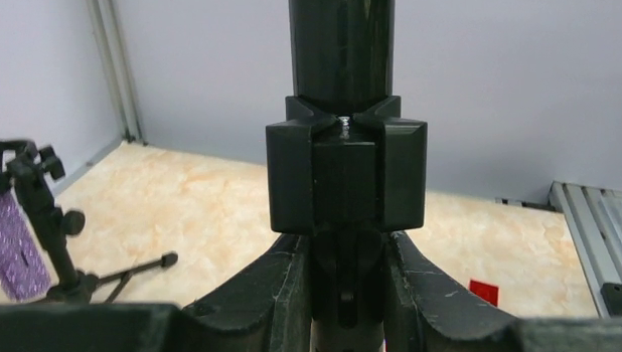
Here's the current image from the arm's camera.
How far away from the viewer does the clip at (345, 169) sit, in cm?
10.2
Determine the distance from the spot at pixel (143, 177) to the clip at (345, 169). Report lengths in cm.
62.1
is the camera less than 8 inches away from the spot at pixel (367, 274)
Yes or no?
yes
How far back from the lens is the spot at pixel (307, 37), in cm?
10.7
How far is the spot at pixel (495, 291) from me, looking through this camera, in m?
0.460
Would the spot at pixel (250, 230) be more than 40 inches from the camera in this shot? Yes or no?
no
